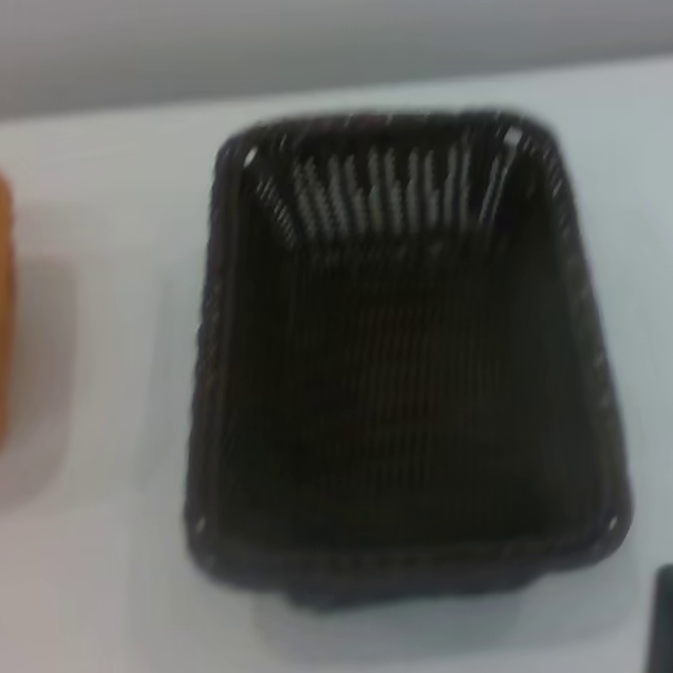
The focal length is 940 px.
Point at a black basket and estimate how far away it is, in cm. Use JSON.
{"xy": [406, 433], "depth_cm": 53.1}
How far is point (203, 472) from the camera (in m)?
0.423
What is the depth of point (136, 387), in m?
0.583
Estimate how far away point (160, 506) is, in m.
0.533
